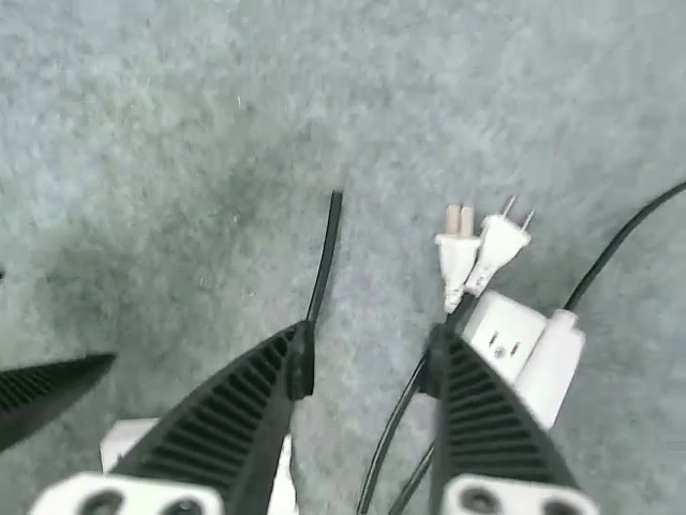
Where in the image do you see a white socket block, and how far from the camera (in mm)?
(525,346), 243 mm

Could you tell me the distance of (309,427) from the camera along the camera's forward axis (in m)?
0.260

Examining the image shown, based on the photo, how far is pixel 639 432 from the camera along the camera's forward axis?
0.274 m

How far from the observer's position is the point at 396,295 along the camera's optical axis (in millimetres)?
260

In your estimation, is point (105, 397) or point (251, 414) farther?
point (105, 397)

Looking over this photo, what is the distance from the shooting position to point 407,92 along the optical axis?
257mm

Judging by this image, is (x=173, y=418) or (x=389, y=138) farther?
(x=389, y=138)

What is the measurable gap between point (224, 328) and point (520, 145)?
0.185 m

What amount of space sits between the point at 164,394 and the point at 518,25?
0.269m

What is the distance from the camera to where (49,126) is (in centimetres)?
24.5

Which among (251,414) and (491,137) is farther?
(491,137)

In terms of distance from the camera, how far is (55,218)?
248mm

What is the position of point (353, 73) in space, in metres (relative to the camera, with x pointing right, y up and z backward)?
(0.008, 0.093, -0.255)

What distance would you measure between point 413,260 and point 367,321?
0.041 metres

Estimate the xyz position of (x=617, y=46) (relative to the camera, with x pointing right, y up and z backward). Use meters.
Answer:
(0.153, 0.112, -0.266)

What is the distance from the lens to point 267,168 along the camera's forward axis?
25.2 cm

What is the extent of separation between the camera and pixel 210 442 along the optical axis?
0.088 m

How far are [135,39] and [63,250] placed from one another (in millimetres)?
113
